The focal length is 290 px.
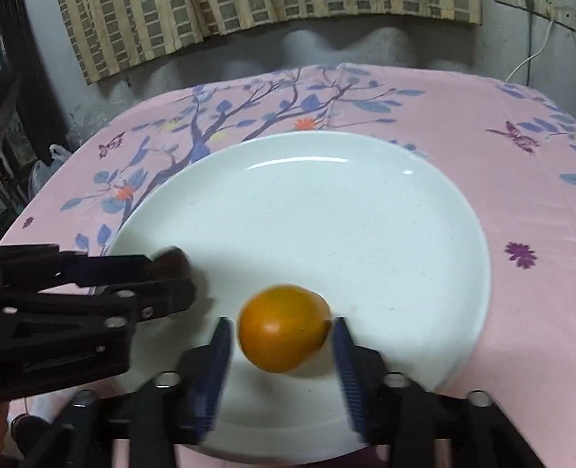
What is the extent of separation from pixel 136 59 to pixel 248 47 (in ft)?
1.411

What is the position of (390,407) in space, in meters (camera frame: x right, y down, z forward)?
(0.029, 0.048, 0.068)

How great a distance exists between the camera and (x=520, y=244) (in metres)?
0.165

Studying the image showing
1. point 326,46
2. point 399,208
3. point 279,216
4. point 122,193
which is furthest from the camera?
point 326,46

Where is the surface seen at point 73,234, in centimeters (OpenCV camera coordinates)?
(-25.2, -0.3, 27.6)

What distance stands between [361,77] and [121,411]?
479 mm

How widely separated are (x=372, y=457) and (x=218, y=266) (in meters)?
0.155

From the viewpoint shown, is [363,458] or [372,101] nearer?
[363,458]

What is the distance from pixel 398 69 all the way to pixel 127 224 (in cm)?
46.8

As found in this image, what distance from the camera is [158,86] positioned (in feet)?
3.176

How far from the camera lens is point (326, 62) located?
810 mm

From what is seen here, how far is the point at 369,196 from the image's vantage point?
215 mm

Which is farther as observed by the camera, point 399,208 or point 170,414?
point 399,208

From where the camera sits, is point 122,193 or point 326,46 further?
point 326,46

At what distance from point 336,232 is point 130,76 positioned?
1204 mm

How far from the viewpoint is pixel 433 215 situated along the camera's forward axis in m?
0.182

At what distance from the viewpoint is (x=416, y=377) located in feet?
0.361

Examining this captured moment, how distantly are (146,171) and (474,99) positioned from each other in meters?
0.461

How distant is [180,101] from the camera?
48.6cm

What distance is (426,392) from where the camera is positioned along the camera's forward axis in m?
0.067

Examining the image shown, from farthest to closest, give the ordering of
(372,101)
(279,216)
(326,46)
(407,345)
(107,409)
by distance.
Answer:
(326,46) → (372,101) → (279,216) → (407,345) → (107,409)

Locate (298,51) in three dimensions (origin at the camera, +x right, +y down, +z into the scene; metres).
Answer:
(0.034, -0.583, 0.800)

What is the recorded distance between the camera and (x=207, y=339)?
0.161 meters
